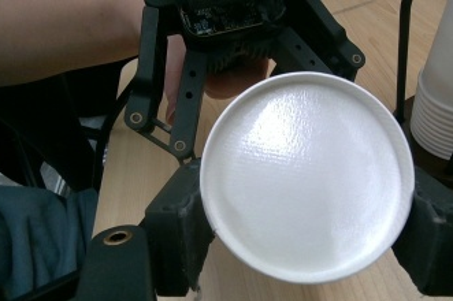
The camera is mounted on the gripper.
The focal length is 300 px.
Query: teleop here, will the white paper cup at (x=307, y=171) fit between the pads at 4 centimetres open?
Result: No.
